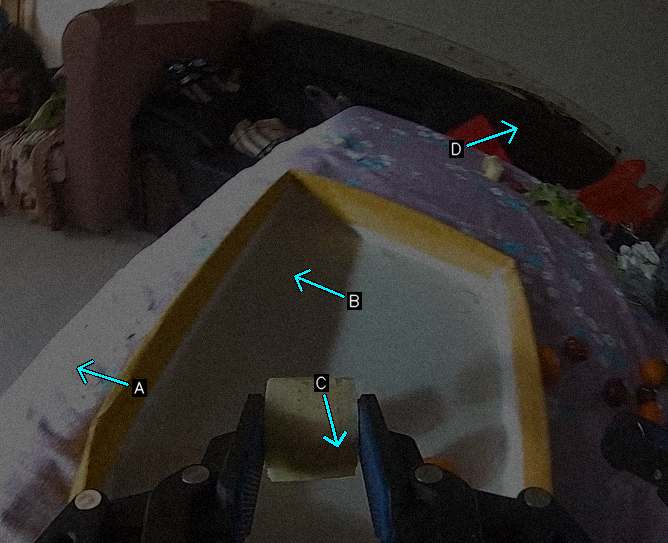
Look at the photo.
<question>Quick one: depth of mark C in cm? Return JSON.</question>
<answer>{"value_cm": 10.0}</answer>
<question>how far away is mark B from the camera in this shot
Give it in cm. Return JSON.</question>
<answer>{"value_cm": 27.2}</answer>
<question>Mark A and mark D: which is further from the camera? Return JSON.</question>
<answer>{"value": "mark D"}</answer>
